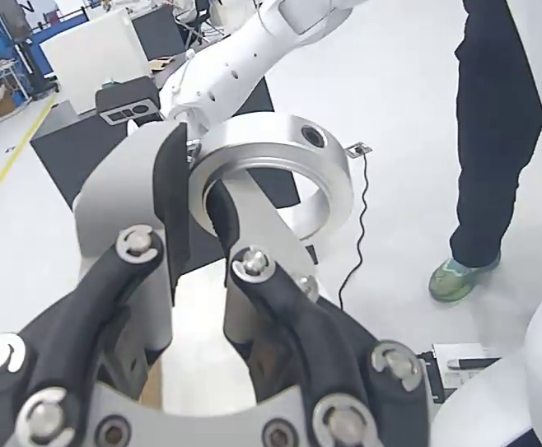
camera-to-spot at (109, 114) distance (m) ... 0.4
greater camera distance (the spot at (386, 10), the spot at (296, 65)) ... spot at (386, 10)
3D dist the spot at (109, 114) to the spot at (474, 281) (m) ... 1.3
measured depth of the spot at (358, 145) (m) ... 2.3
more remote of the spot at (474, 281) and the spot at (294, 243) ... spot at (474, 281)
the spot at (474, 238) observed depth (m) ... 1.3
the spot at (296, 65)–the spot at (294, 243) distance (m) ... 4.0
